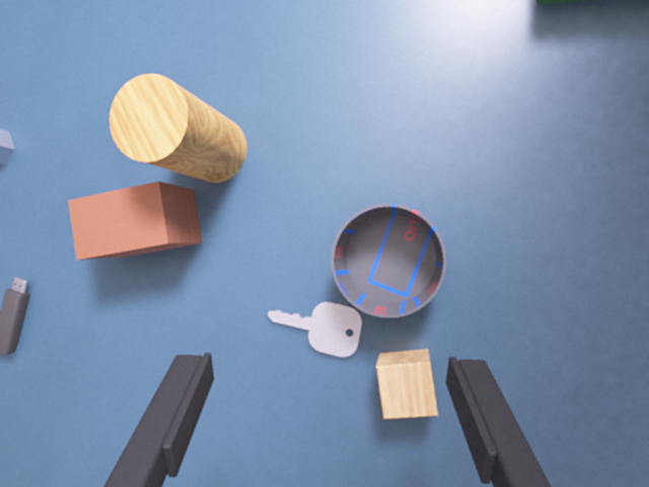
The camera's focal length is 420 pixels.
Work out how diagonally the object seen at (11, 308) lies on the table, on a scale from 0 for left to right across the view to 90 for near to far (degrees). ~74°
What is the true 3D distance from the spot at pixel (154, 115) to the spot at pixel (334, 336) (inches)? ~5 inches
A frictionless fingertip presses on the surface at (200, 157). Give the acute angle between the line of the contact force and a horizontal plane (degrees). ~0°
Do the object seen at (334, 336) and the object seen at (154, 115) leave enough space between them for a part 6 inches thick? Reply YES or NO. NO
